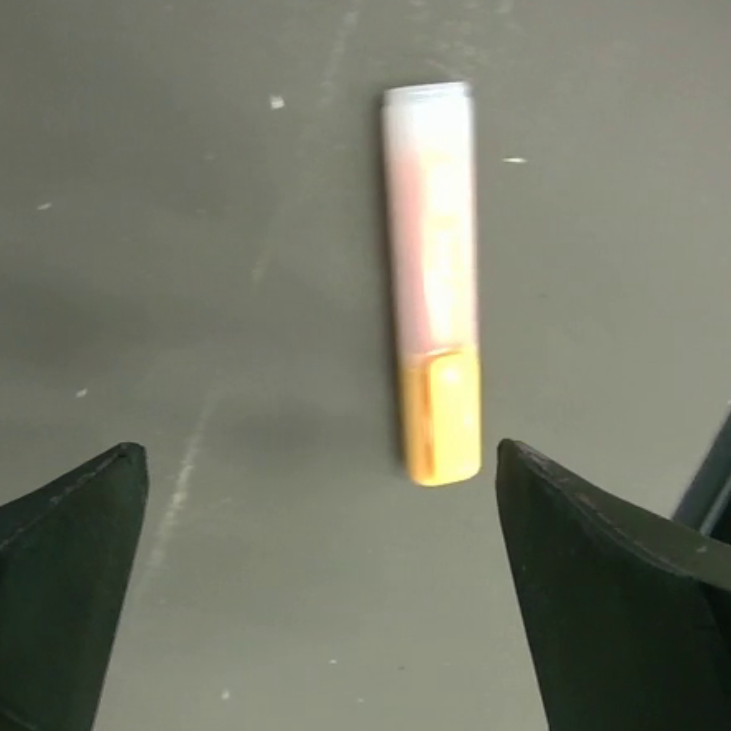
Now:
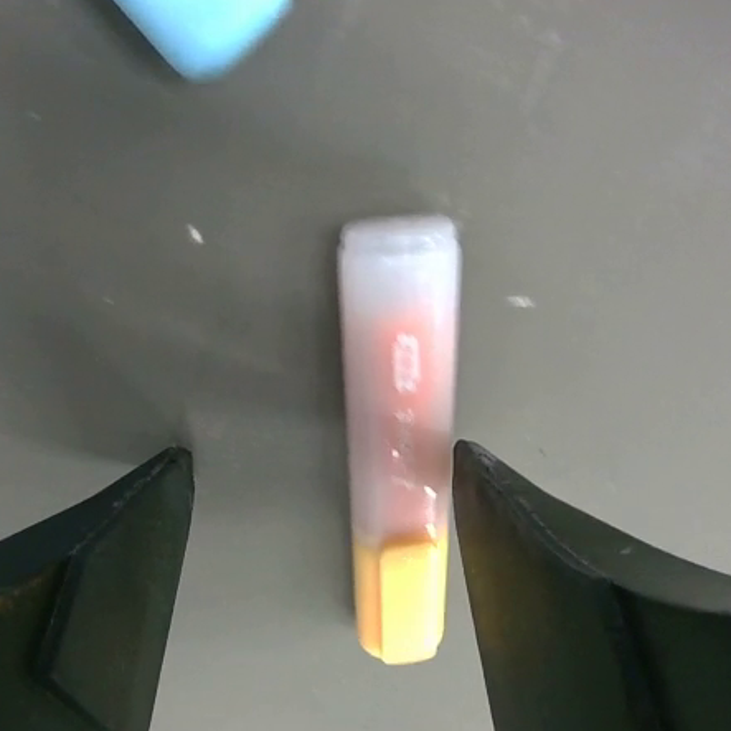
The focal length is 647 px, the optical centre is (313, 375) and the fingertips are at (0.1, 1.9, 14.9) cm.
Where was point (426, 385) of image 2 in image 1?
[452, 214]
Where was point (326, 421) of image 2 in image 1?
[374, 261]
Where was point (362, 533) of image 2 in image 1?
[407, 355]
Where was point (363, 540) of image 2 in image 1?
[409, 361]
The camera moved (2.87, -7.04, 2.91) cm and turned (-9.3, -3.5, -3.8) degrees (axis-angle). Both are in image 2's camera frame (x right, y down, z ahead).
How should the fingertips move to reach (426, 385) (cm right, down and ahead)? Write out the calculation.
Same point in image 1: (452, 214)
Lens distortion: small
Without the rotation = (452, 214) rotated by (9.3, 3.5, 3.8) degrees = (518, 105)
Shift in y = 105 − 385 = -280 px
Pixels from centre = 105 − 375 = -270 px
Depth = (focal length × move down − pixels from centre × move ahead) ÷ shift = (647 × (-7.04) − (-270) × 2.91) ÷ (-280) = (-4554.88 − (-785.7)) ÷ (-280) = -3769.18 ÷ (-280) = 13.5 cm
Right of the camera = (x − centre x) × depth ÷ focal length = (426 − 313) × 13.5 ÷ 647 = 2.4 cm
Down from the camera = (y − centre y) × depth ÷ focal length = (385 − 375) × 13.5 ÷ 647 = 0.2 cm
Offset = (right, down, depth) − fingertips = (2.4, 0.2, 13.5) − (0.1, 1.9, 14.9) = (2.3, -1.7, -1.4) cm
Would the fingertips close on that exact spot? no
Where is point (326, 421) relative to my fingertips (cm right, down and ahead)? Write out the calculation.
Same point in image 1: (374, 261)
Lens distortion: small
Without the rotation = (374, 261) rotated by (9.3, 3.5, 3.8) degrees = (429, 153)
Shift in y = 153 − 421 = -268 px
Pixels from centre = 153 − 375 = -222 px
Depth = (focal length × move down − pixels from centre × move ahead) ÷ shift = (647 × (-7.04) − (-222) × 2.91) ÷ (-268) = (-4554.88 − (-646.02)) ÷ (-268) = -3908.86 ÷ (-268) = 14.6 cm
Right of the camera = (x − centre x) × depth ÷ focal length = (326 − 313) × 14.6 ÷ 647 = 0.3 cm
Down from the camera = (y − centre y) × depth ÷ focal length = (421 − 375) × 14.6 ÷ 647 = 1.0 cm
Offset = (right, down, depth) − fingertips = (0.3, 1.0, 14.6) − (0.1, 1.9, 14.9) = (0.2, -0.9, -0.3) cm
Would the fingertips close on that exact spot? yes
